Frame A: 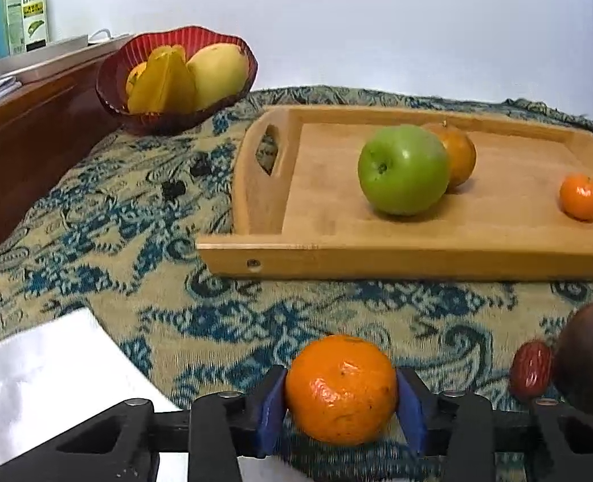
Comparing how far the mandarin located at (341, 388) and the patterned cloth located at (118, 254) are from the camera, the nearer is the mandarin.
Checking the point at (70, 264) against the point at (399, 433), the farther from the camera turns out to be the point at (70, 264).
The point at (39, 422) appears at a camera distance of 6.3 inches.
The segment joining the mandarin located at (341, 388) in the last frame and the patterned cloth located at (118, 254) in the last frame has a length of 8.2 inches.
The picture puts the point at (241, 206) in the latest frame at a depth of 9.9 inches.
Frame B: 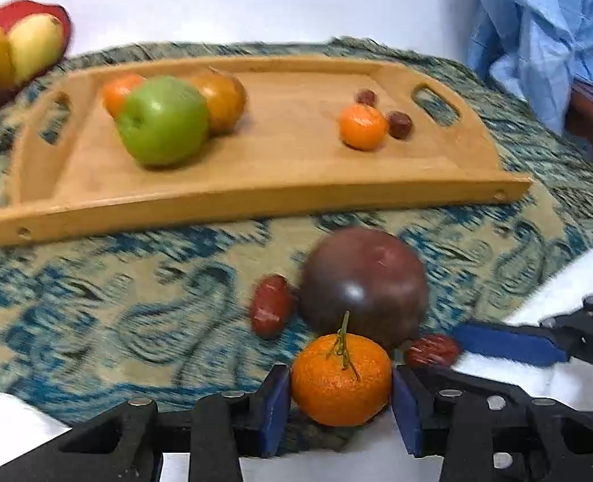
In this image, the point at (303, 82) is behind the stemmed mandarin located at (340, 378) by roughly 11.5 inches.
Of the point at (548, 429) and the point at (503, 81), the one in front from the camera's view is the point at (548, 429).
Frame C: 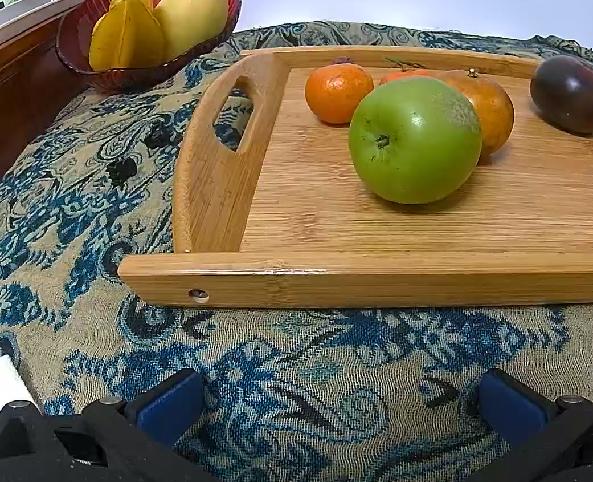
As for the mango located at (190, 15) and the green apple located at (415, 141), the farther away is the mango.
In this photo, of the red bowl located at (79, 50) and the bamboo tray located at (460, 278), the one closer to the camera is the bamboo tray.
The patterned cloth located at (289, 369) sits 6.0 inches from the camera.
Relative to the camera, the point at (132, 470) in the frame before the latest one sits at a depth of 2.6 inches.
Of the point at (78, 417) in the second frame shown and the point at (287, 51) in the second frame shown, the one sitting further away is the point at (287, 51) in the second frame shown.
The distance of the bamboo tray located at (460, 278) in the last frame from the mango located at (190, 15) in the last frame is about 14.8 inches.
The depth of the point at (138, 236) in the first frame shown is 11.7 inches.
